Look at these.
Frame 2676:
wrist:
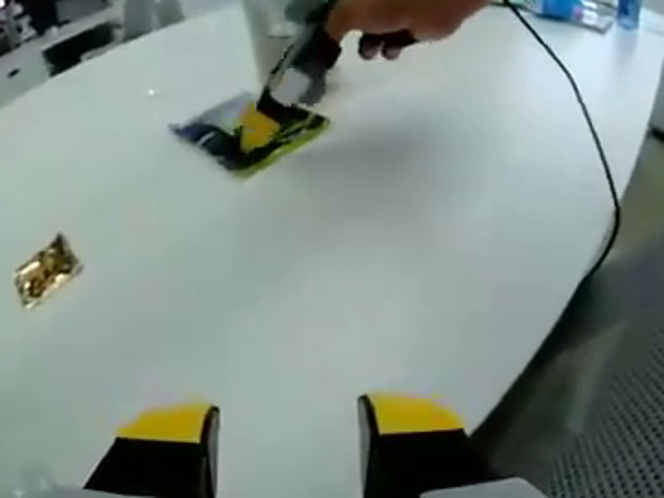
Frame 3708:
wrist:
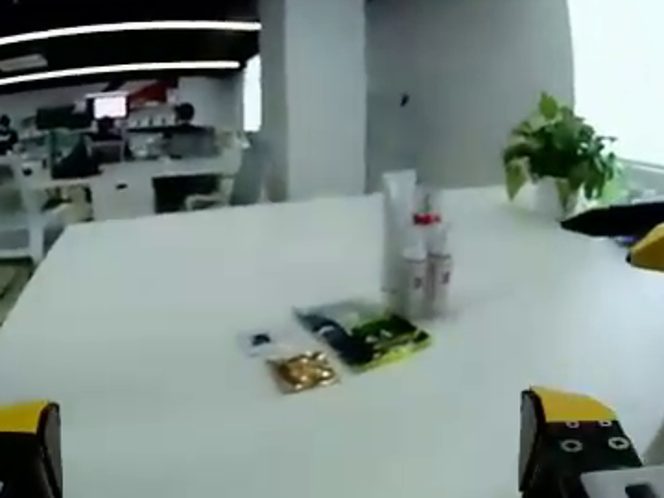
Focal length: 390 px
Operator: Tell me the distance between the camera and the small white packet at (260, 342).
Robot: 44.0 cm.
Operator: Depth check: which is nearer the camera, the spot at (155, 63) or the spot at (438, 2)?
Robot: The spot at (438, 2).
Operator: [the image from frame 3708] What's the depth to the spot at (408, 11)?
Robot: 320.9 cm.
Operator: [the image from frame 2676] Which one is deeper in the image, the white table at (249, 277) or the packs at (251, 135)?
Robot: The packs.
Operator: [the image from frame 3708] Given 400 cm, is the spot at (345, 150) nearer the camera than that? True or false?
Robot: True.
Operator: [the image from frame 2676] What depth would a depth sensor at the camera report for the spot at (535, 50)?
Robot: 52.8 cm.
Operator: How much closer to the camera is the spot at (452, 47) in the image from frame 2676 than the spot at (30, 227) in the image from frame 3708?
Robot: 89.7 cm.
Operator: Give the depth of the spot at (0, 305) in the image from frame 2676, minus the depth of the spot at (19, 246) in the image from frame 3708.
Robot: -120.9 cm.
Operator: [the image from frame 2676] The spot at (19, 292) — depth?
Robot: 24.6 cm.
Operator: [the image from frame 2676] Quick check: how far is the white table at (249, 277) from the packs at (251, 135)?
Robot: 16.0 cm.
